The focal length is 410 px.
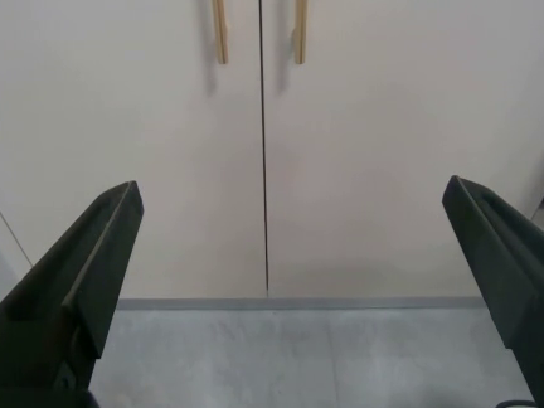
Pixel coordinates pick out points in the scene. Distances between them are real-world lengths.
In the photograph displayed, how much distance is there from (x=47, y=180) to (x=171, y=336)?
377mm

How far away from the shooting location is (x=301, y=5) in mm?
391

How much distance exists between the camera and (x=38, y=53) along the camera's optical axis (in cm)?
41.7

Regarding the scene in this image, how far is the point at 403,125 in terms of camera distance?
49.3 centimetres

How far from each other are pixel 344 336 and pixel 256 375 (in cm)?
17.9

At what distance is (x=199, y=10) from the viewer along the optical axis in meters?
0.396

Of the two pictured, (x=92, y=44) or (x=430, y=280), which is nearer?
(x=92, y=44)

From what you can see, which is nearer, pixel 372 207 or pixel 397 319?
pixel 372 207

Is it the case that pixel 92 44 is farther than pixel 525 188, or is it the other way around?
pixel 525 188

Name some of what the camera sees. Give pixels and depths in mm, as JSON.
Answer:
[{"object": "cabinet doors", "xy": [271, 130], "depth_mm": 488}]

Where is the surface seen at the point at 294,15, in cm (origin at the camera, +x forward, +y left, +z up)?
(40.3, -2.1, 18.3)

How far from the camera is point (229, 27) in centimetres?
40.7

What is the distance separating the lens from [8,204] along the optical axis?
550mm

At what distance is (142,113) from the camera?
1.533ft

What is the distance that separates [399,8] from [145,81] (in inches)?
10.57

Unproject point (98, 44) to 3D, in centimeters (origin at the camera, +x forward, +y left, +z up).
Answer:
(41.3, 17.5, 16.1)

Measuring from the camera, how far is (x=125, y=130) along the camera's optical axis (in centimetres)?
48.0

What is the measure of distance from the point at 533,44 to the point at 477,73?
0.187 feet
